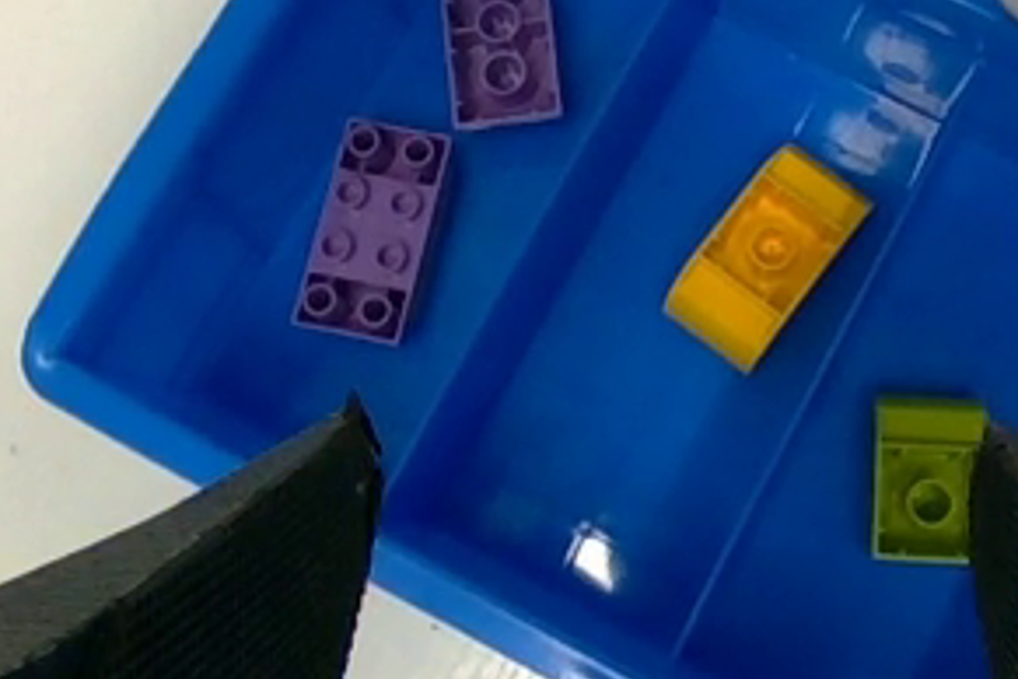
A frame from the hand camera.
Q: To drag the lime green lego seen at <928, 439> toward the middle of the image, which side of it do you hold, right or left?
A: Left.
Q: Say the lime green lego seen at <928, 439> is blown rightward. Does it drift toward the edge or the middle of the image?
A: The edge.
